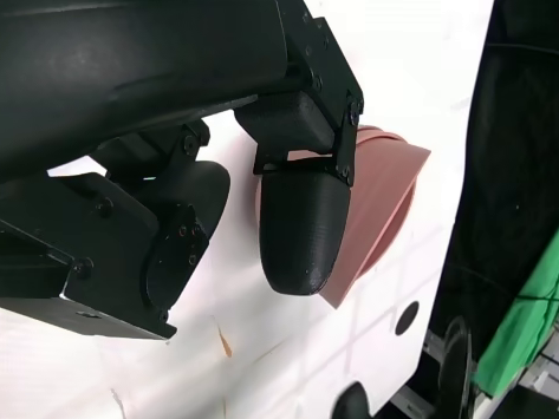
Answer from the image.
### So how far is the spot at (491,198) from the spot at (414,299)? Measure in mm. Tell me briefly.
Estimated: 374mm.

### i need the depth for the spot at (553,308)
Measure in mm. Tell me briefly.
Estimated at 1100mm.

### Where along the depth axis is the spot at (414,299), counting from the camera? Measure in mm. Answer in a sentence.
It's about 691mm away.

